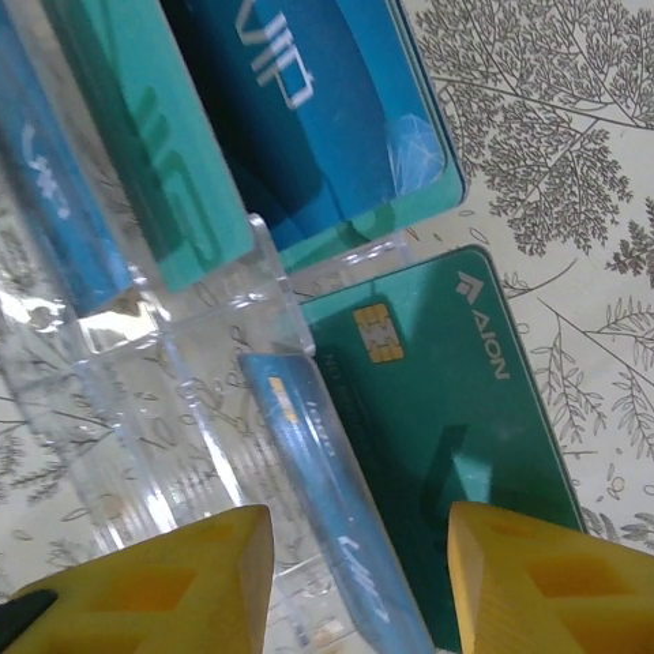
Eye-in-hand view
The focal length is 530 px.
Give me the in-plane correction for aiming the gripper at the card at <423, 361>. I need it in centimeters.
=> 1.1 centimetres right; 2.6 centimetres up
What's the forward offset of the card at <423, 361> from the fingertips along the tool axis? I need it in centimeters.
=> 1.3 centimetres
